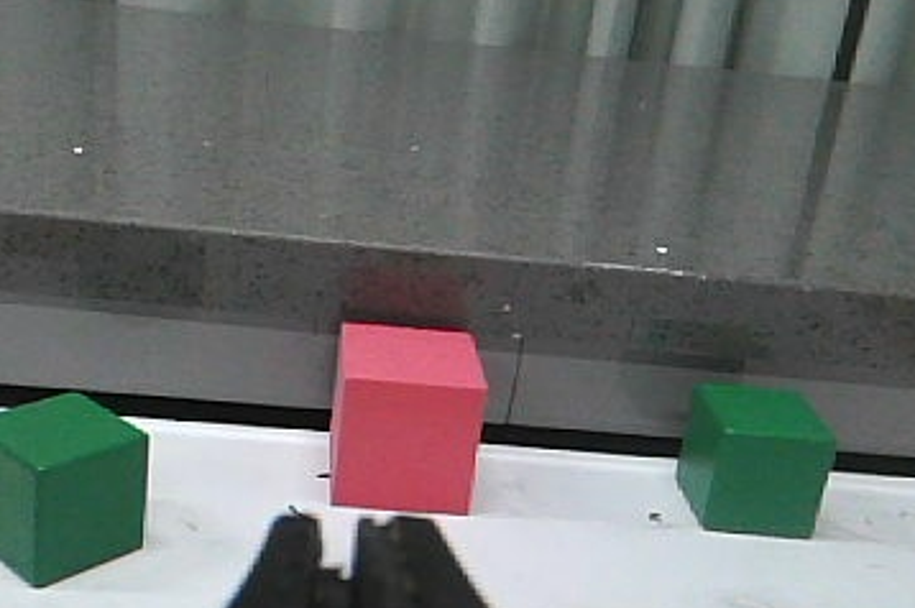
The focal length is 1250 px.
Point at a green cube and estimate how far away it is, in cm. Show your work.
Position in the image: (54, 466)
Endpoints: (58, 397), (58, 578)
Span in pixels = 578 − 397 = 181 px
Physical span ≈ 6.9 cm
Distance = focal length × physical span ÷ span in pixels = 1250 × 6.9 ÷ 181 = 47.7 cm
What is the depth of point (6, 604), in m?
0.441
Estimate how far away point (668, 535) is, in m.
0.538
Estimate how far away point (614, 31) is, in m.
1.169
